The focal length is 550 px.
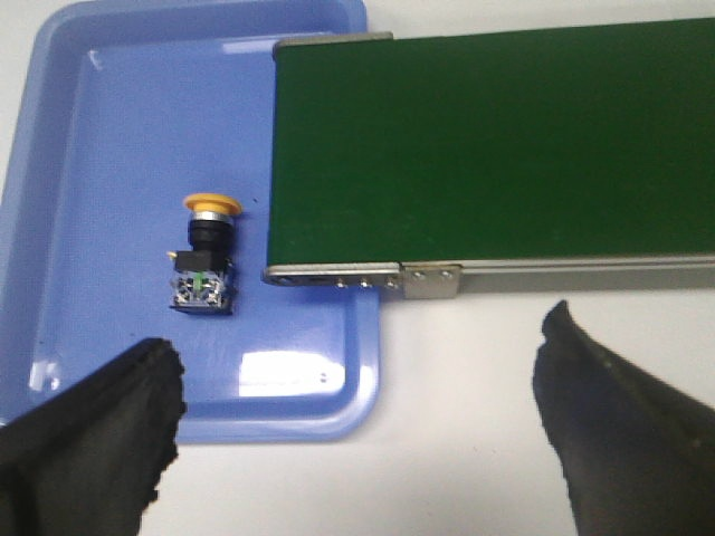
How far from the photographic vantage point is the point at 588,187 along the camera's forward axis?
310 millimetres

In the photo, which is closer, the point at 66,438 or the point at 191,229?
the point at 66,438

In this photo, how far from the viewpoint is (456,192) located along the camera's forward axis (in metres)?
0.317

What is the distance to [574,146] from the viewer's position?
318 millimetres

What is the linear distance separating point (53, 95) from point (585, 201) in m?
0.394

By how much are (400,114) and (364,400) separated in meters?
0.176

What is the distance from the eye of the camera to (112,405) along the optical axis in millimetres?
88

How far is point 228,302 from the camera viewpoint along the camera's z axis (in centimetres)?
36.6

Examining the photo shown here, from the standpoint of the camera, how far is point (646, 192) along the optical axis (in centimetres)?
30.5

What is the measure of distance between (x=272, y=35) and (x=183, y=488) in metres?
0.337

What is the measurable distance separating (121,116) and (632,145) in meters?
0.369

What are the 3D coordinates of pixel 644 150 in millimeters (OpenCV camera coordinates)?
(162, -53, 313)

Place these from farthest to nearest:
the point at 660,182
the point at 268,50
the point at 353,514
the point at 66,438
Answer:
1. the point at 268,50
2. the point at 353,514
3. the point at 660,182
4. the point at 66,438

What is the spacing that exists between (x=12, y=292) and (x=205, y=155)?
16.1 cm

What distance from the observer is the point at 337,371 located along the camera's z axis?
1.173 ft

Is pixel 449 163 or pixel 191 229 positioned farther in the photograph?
pixel 191 229

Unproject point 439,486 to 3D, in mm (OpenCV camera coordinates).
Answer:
(49, 146, 331)

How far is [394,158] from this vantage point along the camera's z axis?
1.079 ft

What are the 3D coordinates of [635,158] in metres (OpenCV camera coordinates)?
(0.156, -0.048, 0.312)

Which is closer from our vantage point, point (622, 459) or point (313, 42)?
point (622, 459)

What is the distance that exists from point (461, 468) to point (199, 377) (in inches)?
6.99

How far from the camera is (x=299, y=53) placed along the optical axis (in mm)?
359

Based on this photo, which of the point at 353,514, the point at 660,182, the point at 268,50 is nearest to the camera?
the point at 660,182
